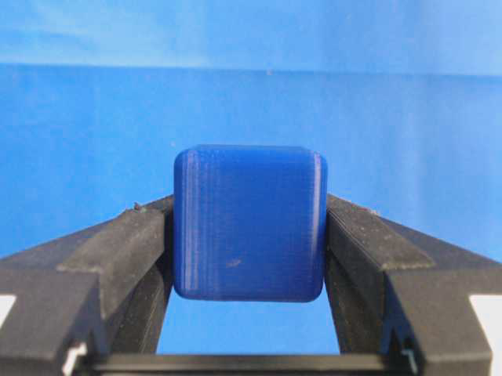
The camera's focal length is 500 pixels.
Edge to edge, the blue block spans 4 cm.
